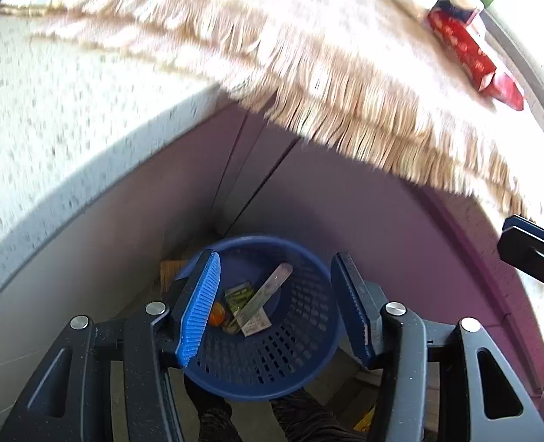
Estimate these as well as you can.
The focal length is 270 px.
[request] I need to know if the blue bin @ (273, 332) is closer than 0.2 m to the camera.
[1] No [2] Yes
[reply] [1] No
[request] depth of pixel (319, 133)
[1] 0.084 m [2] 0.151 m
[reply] [2] 0.151 m
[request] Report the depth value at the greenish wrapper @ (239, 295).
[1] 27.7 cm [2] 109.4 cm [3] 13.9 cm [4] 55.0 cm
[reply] [4] 55.0 cm
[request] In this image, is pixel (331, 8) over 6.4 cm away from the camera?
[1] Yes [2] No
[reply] [1] Yes
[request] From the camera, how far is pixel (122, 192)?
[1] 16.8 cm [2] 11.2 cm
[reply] [1] 16.8 cm
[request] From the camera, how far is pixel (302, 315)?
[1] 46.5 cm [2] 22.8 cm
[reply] [1] 46.5 cm
